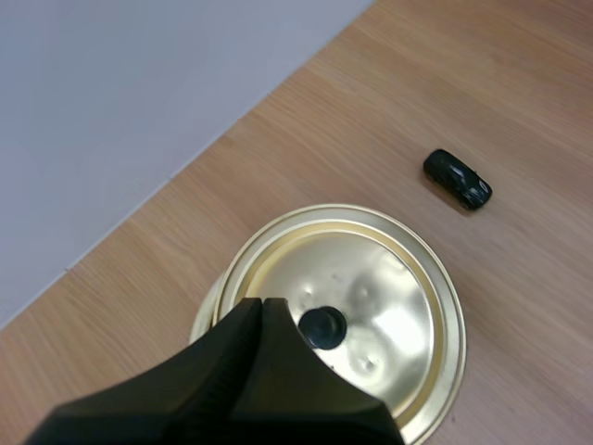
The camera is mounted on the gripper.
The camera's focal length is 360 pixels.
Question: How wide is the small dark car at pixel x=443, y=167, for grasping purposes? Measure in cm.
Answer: The small dark car at pixel x=443, y=167 measures 2.7cm across.

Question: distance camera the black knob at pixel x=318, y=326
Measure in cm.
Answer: The depth at the black knob at pixel x=318, y=326 is 22.8cm.

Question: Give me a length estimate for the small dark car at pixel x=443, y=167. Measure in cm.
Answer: A ruler laid along the small dark car at pixel x=443, y=167 would read about 6.6cm.

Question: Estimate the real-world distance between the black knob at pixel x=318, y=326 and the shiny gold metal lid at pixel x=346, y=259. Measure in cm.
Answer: Measured in 3D, the distance from the black knob at pixel x=318, y=326 to the shiny gold metal lid at pixel x=346, y=259 is 5.4cm.

